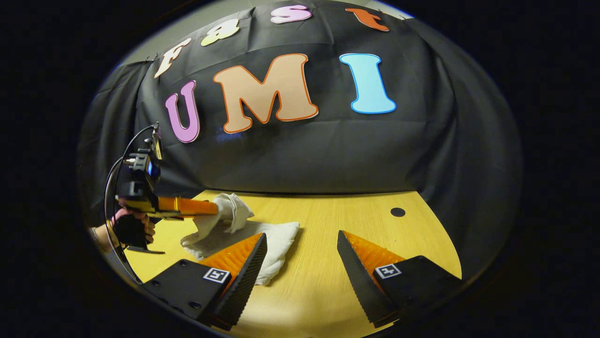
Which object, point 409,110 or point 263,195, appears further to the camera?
point 263,195

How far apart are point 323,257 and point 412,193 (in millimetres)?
490

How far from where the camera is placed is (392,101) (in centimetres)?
41.0

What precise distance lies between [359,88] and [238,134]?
49.4 cm

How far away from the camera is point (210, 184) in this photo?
72.8cm

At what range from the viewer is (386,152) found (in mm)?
480

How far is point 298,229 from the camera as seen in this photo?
425mm

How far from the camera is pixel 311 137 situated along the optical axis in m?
0.524

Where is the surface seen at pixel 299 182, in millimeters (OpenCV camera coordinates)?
(-3, 42, 612)

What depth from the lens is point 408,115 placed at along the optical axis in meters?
0.409

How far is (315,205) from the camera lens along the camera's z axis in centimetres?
58.3

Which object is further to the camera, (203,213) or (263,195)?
(263,195)

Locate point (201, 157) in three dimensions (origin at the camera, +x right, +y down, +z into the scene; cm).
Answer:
(-48.7, -9.0, 63.1)

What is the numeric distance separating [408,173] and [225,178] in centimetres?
81.5

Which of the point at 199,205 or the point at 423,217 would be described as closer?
the point at 199,205

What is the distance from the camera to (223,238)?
390 millimetres

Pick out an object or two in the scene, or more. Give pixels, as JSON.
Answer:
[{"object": "trousers", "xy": [276, 239]}]

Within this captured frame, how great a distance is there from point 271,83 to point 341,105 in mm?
269
